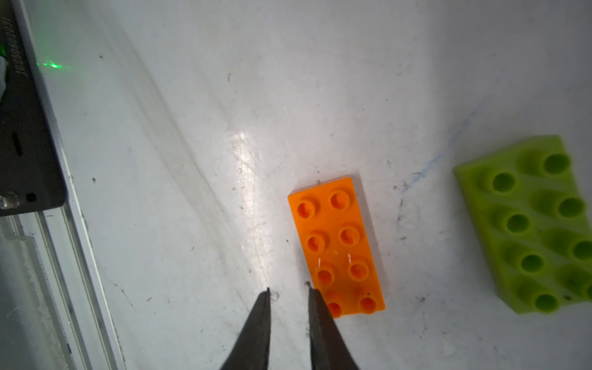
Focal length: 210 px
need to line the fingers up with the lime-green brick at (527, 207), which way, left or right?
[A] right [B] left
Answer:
[A]
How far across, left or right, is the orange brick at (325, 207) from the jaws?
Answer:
Right: 1.6 cm
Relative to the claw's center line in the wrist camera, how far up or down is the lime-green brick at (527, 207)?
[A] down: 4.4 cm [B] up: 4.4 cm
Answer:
[B]
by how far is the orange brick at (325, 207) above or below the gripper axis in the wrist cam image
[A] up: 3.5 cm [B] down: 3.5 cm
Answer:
[A]
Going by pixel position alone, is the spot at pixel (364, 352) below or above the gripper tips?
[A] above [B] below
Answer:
[B]
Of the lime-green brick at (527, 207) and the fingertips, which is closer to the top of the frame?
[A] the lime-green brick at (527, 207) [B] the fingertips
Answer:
[A]
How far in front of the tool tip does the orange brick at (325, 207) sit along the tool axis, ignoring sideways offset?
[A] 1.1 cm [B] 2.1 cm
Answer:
[B]
